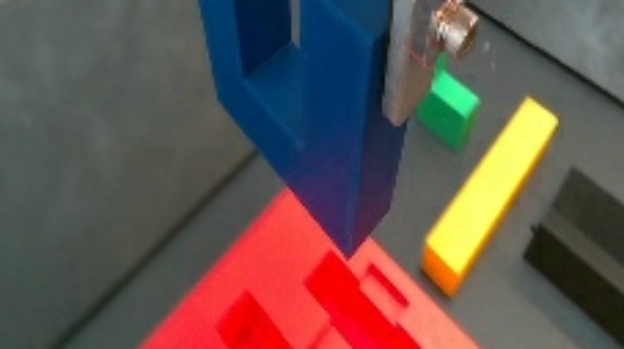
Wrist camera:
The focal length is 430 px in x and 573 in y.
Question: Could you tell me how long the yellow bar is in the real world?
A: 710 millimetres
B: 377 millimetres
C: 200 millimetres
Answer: C

